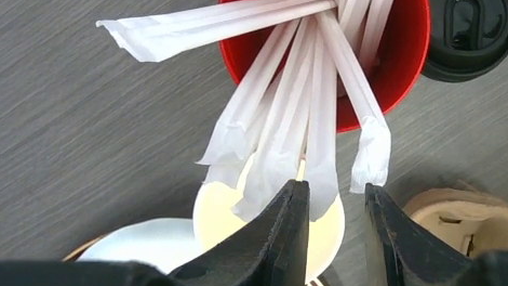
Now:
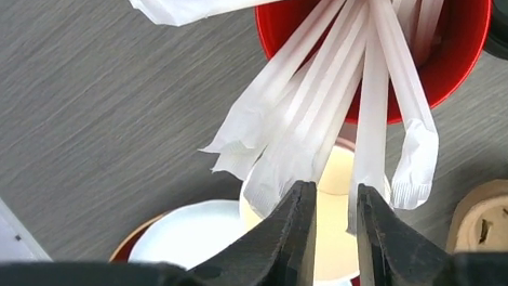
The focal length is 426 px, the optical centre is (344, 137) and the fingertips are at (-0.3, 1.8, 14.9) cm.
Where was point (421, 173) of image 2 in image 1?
[378, 162]
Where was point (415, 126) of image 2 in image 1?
[370, 122]
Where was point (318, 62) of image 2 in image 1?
[284, 80]
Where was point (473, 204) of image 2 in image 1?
[414, 211]
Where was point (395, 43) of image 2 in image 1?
[346, 58]
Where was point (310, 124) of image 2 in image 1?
[285, 134]
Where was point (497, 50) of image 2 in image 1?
[430, 71]
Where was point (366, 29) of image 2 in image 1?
[319, 47]
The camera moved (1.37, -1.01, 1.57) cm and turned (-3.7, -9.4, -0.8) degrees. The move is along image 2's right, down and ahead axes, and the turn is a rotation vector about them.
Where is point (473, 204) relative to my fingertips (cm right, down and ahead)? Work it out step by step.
In image 1: (414, 211)
Lens distortion: small
With the camera's turn undone = (414, 211) rotated by (3.7, 9.4, 0.8) degrees = (487, 187)
Shift in y = 187 - 204 = -17 px
Pixels from centre = 187 - 137 = 50 px
Depth = (focal length * move down - pixels from centre * move ahead) / shift = (426 * (-1.01) - 50 * 1.57) / (-17) = (-430.26 - 78.5) / (-17) = -508.76 / (-17) = 29.9 cm
Right of the camera = (x - centre x) * depth / focal length = (473 - 344) * 29.9 / 426 = 9.1 cm
Down from the camera = (y - centre y) * depth / focal length = (204 - 137) * 29.9 / 426 = 4.7 cm
From the fingertips = (right, down, depth) - fingertips = (9.1, 4.7, 29.9) - (-0.3, 1.8, 14.9) = (9.4, 2.9, 15.0) cm
Between the fingers? no
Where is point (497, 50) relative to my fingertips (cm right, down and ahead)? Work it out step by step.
In image 1: (430, 71)
Lens distortion: small, but there's too little parallax to triangulate reliably
Estimated depth ~ 30.0 cm
Right of the camera = (x - centre x) * depth / focal length = (497 - 344) * 30.0 / 426 = 10.8 cm
Down from the camera = (y - centre y) * depth / focal length = (50 - 137) * 30.0 / 426 = -6.1 cm
From the fingertips = (right, down, depth) - fingertips = (10.8, -6.1, 30.0) - (-0.3, 1.8, 14.9) = (11.1, -7.9, 15.1) cm
Between the fingers? no
